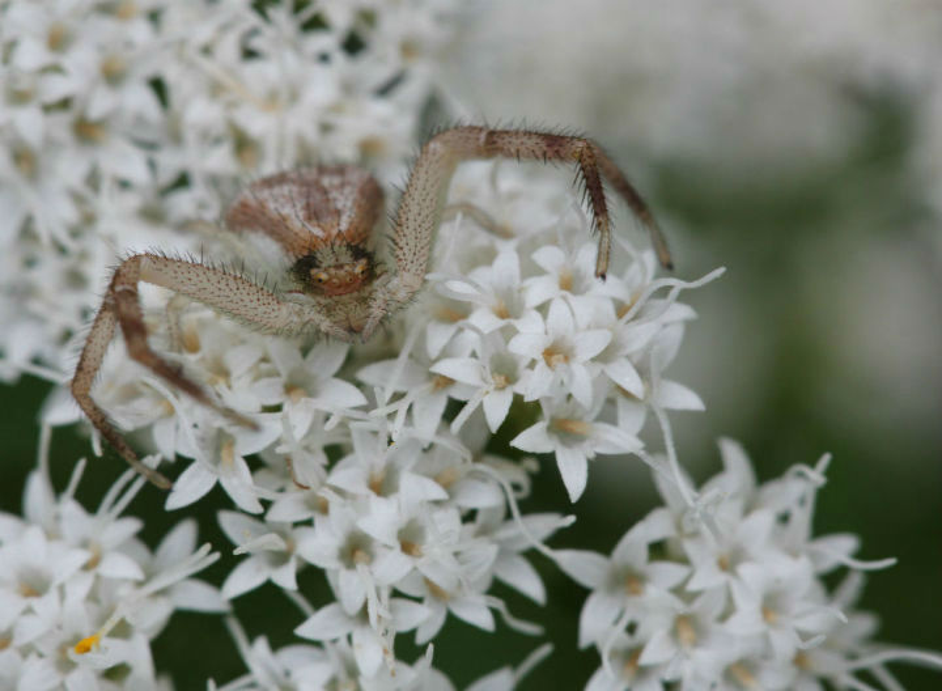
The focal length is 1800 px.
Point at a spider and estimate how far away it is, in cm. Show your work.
Position in the image: (332, 257)
Edge pixels: (76, 367), (594, 147)
Apparent span = √((594 − 76)² + (367 − 147)²) = 563 px
True span ≈ 2.0 cm
Depth = focal length × true span ÷ apparent span = 1800 × 2.0 ÷ 563 = 6.4 cm
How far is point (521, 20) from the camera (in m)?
0.087
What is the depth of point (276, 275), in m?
0.065
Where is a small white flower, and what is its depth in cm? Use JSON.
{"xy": [573, 441], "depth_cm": 6.1}
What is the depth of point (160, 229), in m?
0.073
